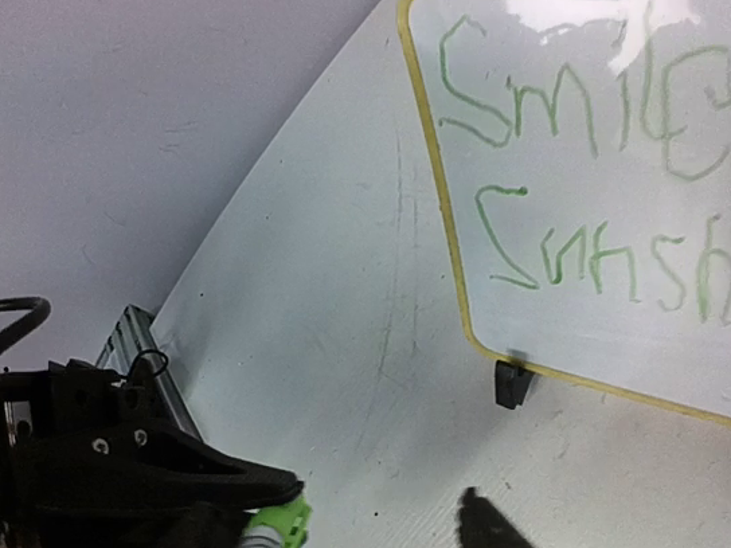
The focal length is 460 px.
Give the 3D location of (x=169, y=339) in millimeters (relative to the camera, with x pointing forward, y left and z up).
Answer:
(566, 256, -85)

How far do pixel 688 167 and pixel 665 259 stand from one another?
0.142 ft

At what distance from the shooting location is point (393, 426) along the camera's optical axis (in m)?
0.33

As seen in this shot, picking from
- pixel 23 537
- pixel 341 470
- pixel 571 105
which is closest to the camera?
pixel 23 537

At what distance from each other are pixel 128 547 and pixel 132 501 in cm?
1.6

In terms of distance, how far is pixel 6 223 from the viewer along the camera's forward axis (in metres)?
0.46

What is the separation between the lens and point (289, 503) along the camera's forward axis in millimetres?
124

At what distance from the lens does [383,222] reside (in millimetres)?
416

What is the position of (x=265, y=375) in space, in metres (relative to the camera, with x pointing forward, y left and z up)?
(0.428, 0.095, -0.097)

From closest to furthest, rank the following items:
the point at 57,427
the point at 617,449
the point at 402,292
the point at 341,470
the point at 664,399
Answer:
the point at 57,427 → the point at 664,399 → the point at 617,449 → the point at 341,470 → the point at 402,292

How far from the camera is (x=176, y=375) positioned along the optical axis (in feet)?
1.72

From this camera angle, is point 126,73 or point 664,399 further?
point 126,73

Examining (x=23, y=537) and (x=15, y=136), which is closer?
(x=23, y=537)

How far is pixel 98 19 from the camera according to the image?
422mm

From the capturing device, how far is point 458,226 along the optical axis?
237mm

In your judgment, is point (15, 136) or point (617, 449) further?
point (15, 136)

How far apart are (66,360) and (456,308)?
1.871 ft

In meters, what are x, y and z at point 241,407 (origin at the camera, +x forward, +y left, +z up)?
(0.432, 0.122, -0.132)

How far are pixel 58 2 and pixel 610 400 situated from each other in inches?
25.27

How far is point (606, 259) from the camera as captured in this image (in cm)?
18.9

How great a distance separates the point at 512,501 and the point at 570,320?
0.12 metres

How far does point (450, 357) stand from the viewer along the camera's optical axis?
322 millimetres

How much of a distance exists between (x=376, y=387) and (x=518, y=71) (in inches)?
9.93
